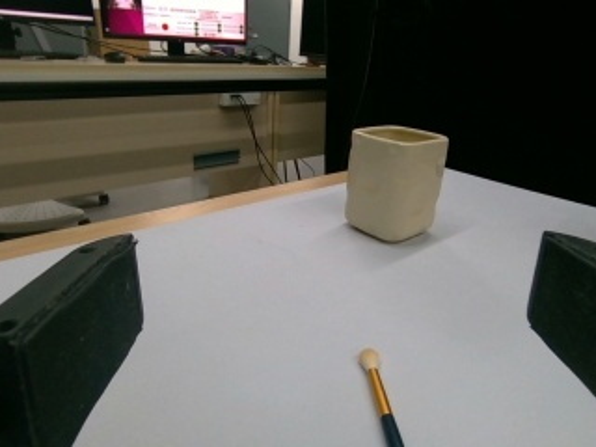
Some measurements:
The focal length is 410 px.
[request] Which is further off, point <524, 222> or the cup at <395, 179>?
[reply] Point <524, 222>
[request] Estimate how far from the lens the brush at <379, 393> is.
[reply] Approx. 0.23 meters
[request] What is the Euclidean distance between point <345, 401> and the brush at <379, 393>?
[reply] Approx. 0.02 meters
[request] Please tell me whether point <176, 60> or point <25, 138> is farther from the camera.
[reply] Point <176, 60>
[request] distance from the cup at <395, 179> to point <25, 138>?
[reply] Approx. 1.23 meters
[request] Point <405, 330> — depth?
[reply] Approx. 0.30 meters
